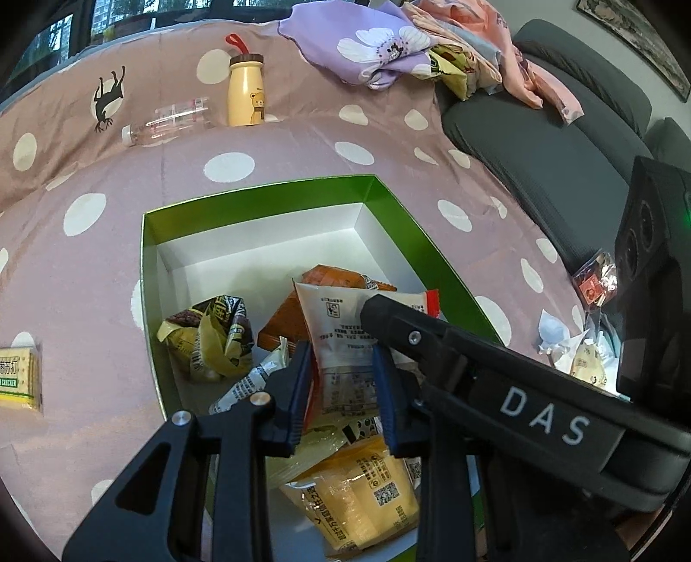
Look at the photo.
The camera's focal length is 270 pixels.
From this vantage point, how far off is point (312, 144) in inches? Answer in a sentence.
The camera's distance to point (312, 144) comes out to 14.6 inches.
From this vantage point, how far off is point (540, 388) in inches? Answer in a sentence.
The camera's distance to point (540, 388) comes out to 1.5 inches.
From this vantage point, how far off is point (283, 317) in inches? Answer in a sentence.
The camera's distance to point (283, 317) comes out to 6.4 inches.
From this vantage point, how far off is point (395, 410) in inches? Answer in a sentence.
The camera's distance to point (395, 410) comes out to 2.7 inches.
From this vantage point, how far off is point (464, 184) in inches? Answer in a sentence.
The camera's distance to point (464, 184) comes out to 18.7 inches.
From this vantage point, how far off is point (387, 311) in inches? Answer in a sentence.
The camera's distance to point (387, 311) comes out to 3.9 inches.
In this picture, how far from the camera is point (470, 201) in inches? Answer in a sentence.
Point (470, 201) lies at roughly 17.4 inches from the camera.
